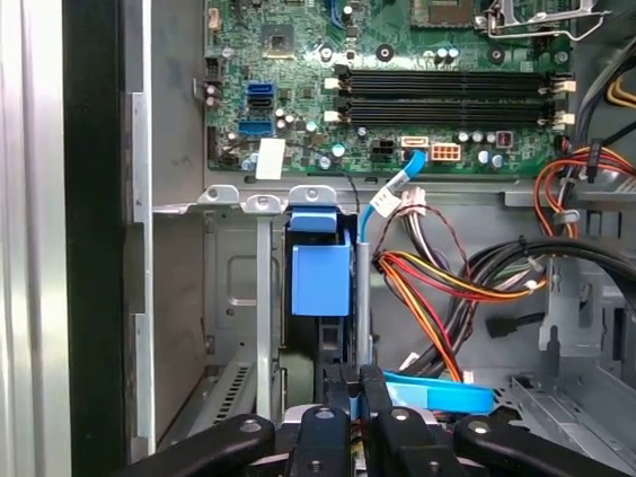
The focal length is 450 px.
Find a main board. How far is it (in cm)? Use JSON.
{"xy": [349, 49], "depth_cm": 30.1}
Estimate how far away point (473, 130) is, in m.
0.299
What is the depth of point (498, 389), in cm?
31.6
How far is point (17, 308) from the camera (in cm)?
33.1
